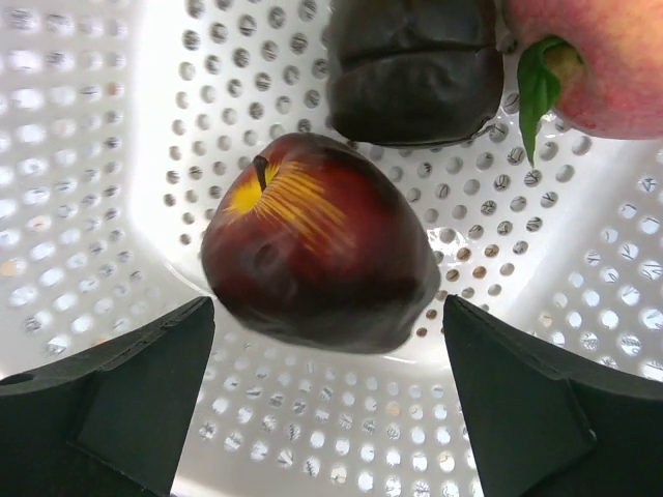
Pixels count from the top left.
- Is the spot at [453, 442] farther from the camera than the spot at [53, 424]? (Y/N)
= Y
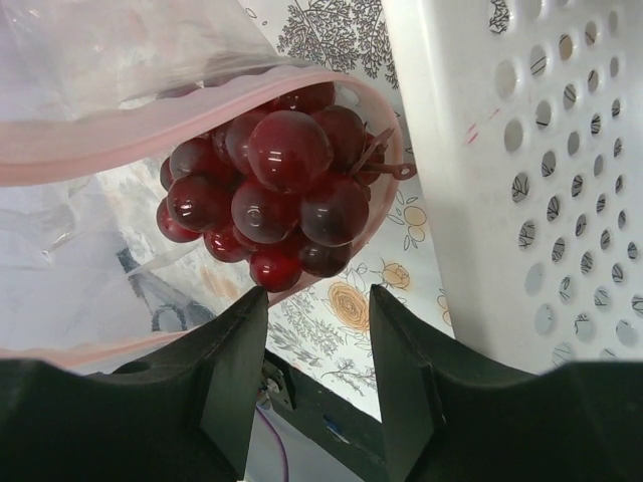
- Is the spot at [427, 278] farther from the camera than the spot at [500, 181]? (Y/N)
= Y
